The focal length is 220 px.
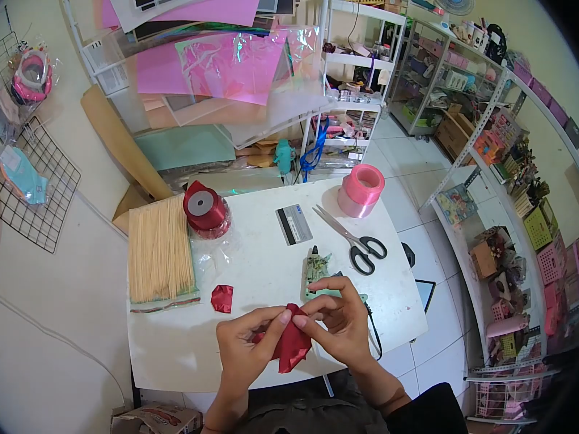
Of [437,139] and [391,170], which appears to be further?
[437,139]

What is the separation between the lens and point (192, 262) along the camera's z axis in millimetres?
386

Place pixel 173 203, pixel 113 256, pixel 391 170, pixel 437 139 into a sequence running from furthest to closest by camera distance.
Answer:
pixel 437 139
pixel 391 170
pixel 113 256
pixel 173 203

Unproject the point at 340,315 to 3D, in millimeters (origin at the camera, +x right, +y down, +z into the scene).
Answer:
(59, 111, 230)

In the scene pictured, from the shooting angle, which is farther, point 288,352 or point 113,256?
point 113,256

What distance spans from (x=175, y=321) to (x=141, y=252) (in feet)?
0.52

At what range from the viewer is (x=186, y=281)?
36.6cm

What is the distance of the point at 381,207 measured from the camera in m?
0.48

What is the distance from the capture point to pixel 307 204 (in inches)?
18.68

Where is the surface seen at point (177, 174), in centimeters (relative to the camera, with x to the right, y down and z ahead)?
(-70.3, -27.1, 127.0)

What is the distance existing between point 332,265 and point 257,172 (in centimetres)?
105.6

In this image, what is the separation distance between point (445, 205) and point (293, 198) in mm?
1105

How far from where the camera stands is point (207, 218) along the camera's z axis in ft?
1.20

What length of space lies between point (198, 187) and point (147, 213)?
0.16m

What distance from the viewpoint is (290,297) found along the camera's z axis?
0.38m

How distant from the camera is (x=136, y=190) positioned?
100.4 centimetres

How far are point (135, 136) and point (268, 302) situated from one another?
1082mm

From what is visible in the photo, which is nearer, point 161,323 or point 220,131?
point 161,323

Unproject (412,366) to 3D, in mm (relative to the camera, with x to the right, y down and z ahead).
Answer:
(661, 769, 832)

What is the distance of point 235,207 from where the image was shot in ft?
1.51

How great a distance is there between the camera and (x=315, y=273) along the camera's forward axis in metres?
0.38

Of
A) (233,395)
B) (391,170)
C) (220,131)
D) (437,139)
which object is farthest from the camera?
(437,139)

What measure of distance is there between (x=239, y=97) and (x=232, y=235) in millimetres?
632
